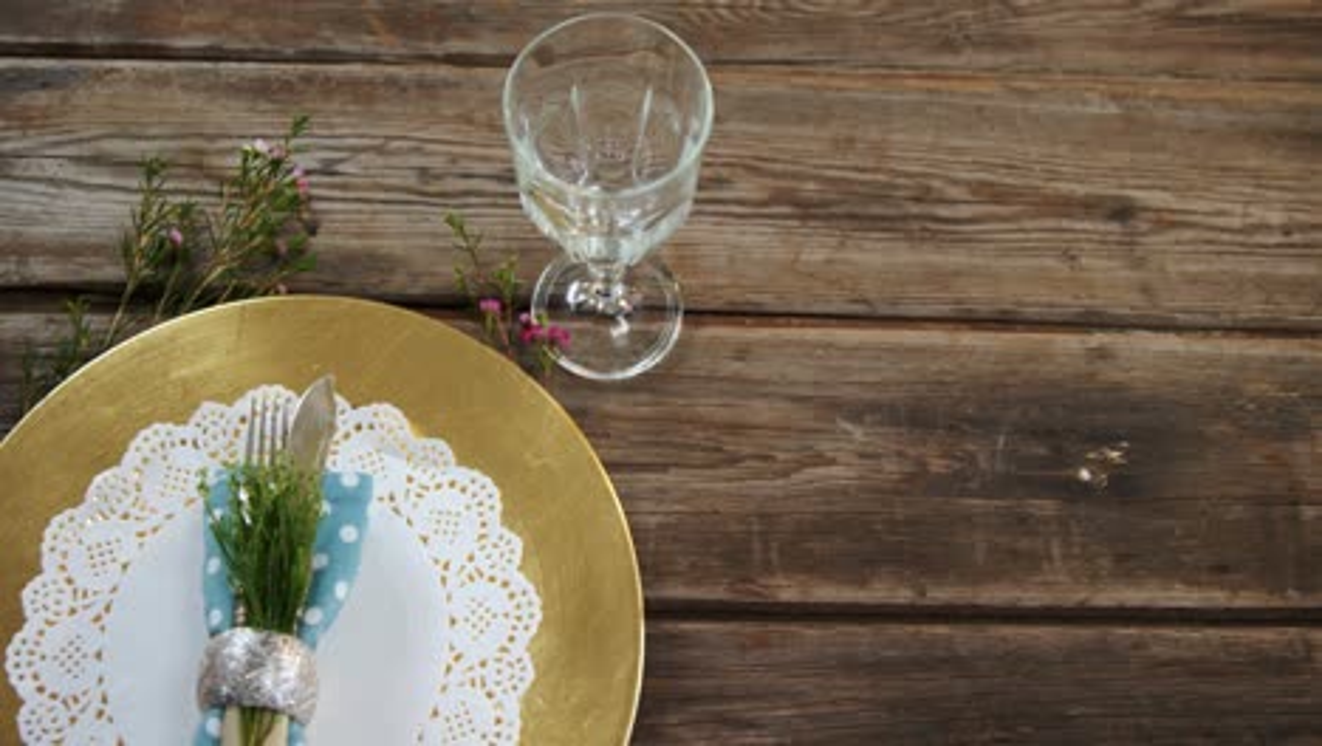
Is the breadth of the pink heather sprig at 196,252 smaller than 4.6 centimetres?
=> Nope.
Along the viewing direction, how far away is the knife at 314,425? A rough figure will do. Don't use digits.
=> Eighty-one centimetres.
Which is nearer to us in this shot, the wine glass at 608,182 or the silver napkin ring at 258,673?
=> The silver napkin ring.
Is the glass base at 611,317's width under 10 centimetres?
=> Yep.
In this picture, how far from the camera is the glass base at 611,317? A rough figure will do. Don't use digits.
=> Ninety-one centimetres.
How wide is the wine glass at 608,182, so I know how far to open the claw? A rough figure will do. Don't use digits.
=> Eight centimetres.
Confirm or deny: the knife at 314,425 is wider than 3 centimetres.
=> Nope.
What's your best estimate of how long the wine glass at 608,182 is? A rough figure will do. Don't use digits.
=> Seventeen centimetres.
